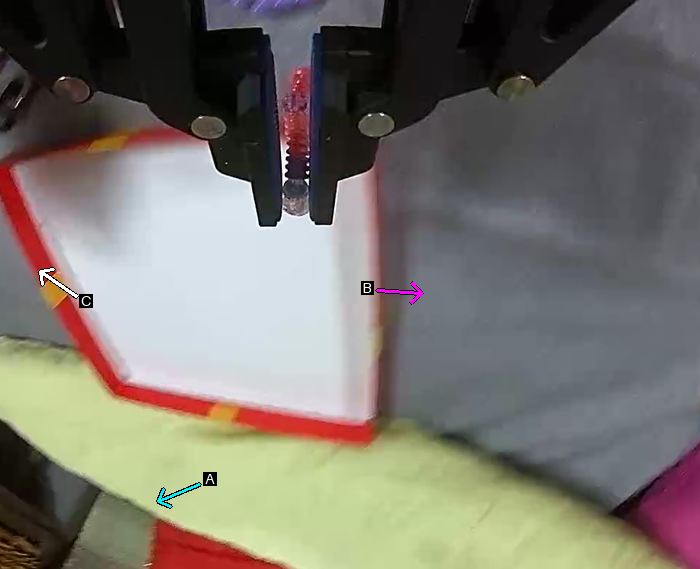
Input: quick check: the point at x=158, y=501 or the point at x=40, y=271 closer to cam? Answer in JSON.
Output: {"value": "point at x=40, y=271"}
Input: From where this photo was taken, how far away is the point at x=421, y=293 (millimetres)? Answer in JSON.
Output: {"value_mm": 274}
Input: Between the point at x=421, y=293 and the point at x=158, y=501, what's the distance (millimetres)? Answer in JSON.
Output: {"value_mm": 396}
